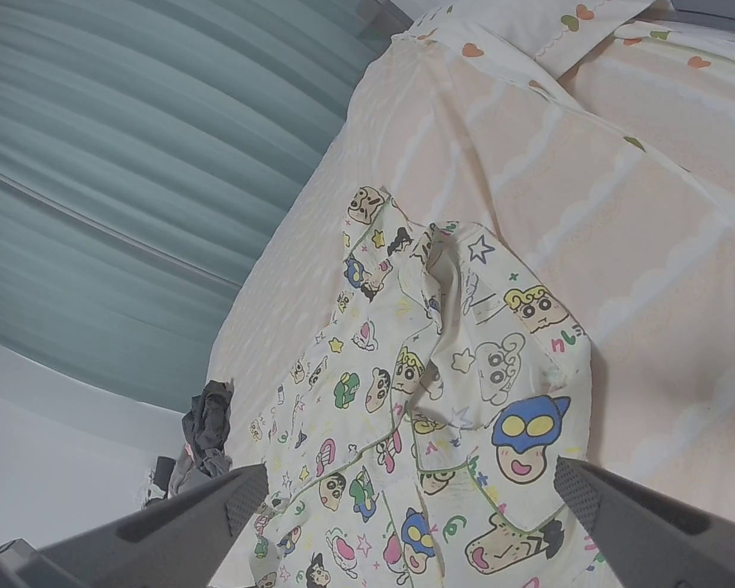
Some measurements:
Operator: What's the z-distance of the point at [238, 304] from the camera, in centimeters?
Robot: Around 149 cm.
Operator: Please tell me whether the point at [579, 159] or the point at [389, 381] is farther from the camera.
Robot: The point at [389, 381] is further.
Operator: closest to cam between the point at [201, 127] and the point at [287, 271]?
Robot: The point at [287, 271] is nearer.
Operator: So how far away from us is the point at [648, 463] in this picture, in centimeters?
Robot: I'd say 11 cm.
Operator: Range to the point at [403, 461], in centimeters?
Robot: Roughly 24 cm from the viewpoint.
